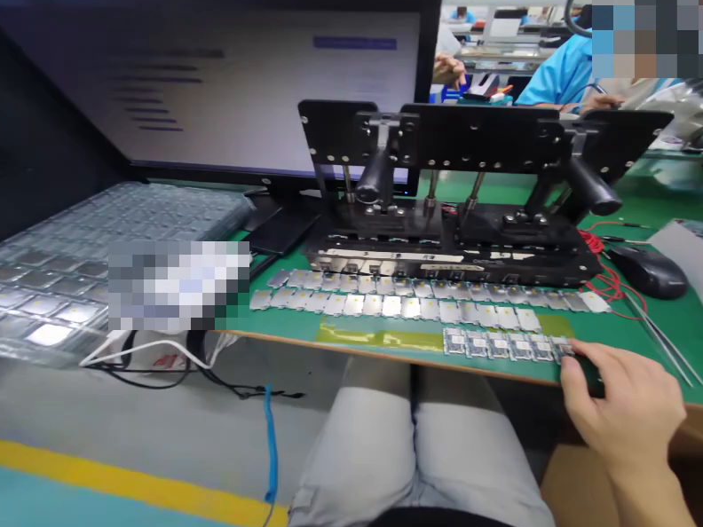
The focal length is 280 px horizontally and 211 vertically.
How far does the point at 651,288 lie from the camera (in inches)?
11.70

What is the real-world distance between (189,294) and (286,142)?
0.916 feet

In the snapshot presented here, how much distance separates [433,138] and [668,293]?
375 mm

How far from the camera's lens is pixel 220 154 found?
39.5cm

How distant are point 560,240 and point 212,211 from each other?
1.591 ft

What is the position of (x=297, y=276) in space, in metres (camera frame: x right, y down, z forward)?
(-0.068, 0.022, 0.382)

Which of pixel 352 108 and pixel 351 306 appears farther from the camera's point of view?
pixel 351 306

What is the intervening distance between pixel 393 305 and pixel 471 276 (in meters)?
0.110

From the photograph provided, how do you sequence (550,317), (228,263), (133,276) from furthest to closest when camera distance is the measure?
(228,263)
(133,276)
(550,317)

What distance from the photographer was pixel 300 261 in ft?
1.308

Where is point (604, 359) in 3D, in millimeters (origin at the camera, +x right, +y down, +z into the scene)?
(227, 116, 225)

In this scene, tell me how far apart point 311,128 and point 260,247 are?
0.218 metres

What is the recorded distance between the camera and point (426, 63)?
0.244 m

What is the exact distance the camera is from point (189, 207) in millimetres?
463

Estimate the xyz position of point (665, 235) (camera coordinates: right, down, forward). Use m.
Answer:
(0.450, -0.052, 0.332)

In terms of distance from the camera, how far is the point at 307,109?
0.848ft

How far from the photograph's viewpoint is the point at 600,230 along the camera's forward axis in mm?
400

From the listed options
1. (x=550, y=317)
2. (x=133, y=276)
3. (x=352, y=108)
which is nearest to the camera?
(x=352, y=108)

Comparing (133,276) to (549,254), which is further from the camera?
(133,276)

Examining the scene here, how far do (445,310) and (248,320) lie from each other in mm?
279

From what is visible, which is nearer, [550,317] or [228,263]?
[550,317]

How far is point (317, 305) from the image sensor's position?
34.3 cm

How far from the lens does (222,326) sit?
0.412m
